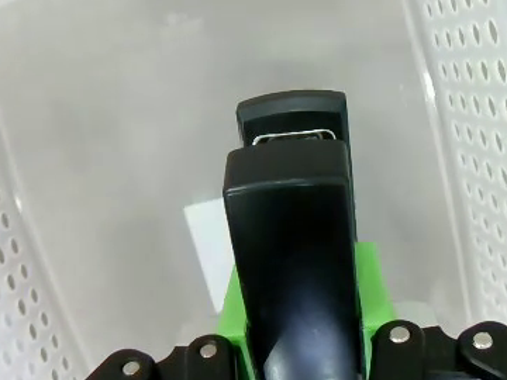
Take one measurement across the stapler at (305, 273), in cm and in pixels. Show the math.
Real size ≈ 2.6 cm
Edge pixels: (238, 278), (356, 270)
Size in the image = √((356 - 238)² + (278 - 270)²) = 118 px
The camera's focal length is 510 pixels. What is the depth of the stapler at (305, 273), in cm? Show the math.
Depth = focal length · real size / size in the image = 510 · 2.6 / 118 = 11.2 cm
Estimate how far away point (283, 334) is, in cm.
11.3
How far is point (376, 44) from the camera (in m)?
0.200
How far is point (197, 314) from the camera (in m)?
0.217
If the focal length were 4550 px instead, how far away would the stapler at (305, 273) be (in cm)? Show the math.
Depth = focal length · real size / size in the image = 4550 · 2.6 / 118 = 100.3 cm
